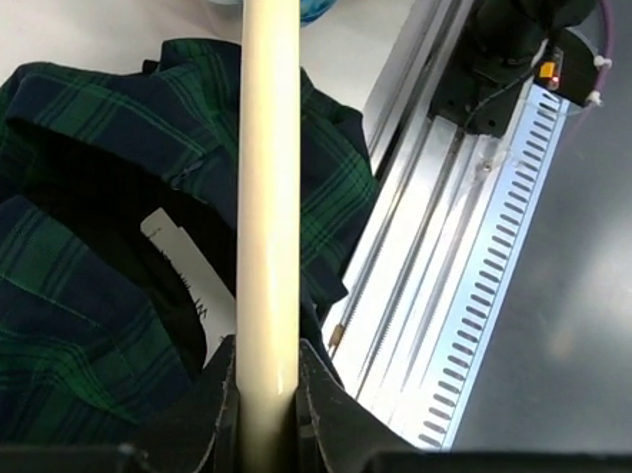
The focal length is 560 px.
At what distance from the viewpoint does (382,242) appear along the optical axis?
1.509 ft

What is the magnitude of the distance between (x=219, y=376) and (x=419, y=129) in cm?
42.5

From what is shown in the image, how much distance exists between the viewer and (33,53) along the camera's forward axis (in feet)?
1.473

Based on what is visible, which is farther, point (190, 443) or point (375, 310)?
point (375, 310)

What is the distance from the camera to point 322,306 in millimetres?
426

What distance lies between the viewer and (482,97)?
0.506m

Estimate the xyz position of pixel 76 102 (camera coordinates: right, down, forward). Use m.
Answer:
(-0.127, -0.071, 0.292)

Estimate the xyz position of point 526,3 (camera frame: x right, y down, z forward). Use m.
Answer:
(0.156, -0.173, 0.433)

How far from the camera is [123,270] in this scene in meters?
0.357

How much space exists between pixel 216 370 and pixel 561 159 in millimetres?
481

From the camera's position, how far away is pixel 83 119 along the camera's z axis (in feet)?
0.930

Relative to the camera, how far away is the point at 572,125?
1.734ft

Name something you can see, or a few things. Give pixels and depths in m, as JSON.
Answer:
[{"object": "skirt", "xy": [7, 307], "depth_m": 0.271}]

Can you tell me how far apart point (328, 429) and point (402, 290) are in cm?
37.6

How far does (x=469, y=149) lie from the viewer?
500 mm

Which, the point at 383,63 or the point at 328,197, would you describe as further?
the point at 383,63

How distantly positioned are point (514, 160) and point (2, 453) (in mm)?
517
